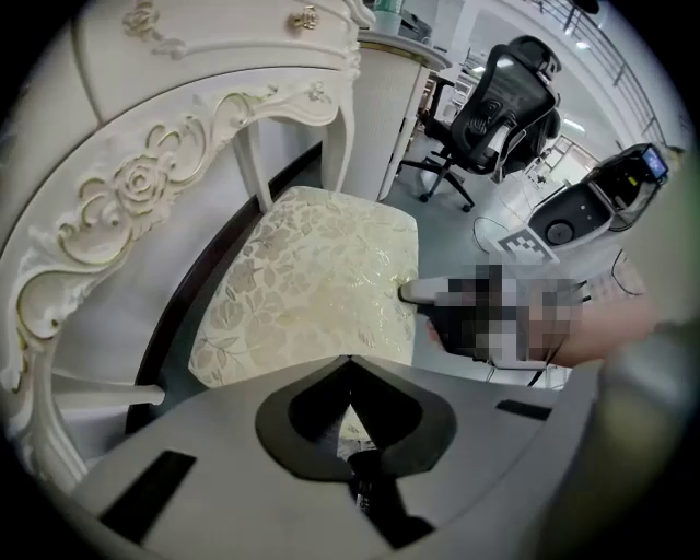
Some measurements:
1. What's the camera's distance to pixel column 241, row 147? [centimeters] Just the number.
43.8
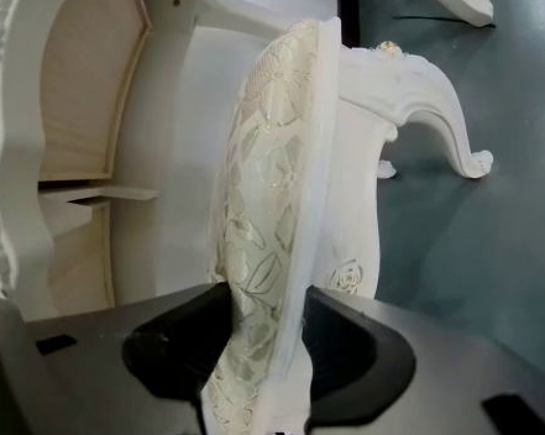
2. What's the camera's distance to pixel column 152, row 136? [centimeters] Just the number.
31.8
